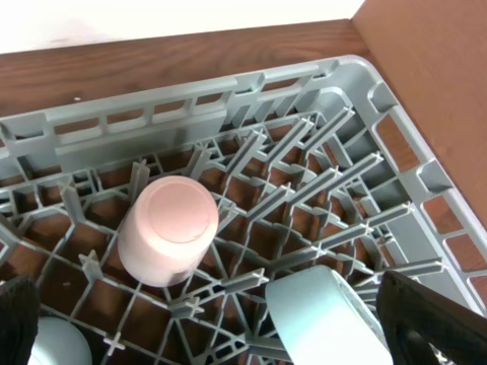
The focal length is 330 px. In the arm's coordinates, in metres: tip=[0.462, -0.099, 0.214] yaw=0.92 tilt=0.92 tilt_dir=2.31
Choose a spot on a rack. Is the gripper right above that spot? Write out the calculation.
Rack: at (192, 98)
Going straight down, the gripper lands at: (151, 330)
Gap right in the picture ≈ 0.012 m
Gap up in the picture ≈ 0.181 m
Picture right, in the arm's axes = (cos(yaw), sin(yaw)) = (cos(0.92), sin(0.92)) = (0.606, 0.796)
Picture up, in the arm's axes = (-sin(yaw), cos(yaw)) = (-0.796, 0.606)
Move = gap right × picture right + gap up × picture up = 0.012 × (0.606, 0.796) + 0.181 × (-0.796, 0.606) = (-0.137, 0.119) m
New position = tip + move = (0.462, -0.099) + (-0.137, 0.119) = (0.325, 0.020) m
Distance to move = √((-0.137)² + 0.119²) = 0.181 m
Lined up (within 0.02 m)? 0.181 ≥ 0.02, so no
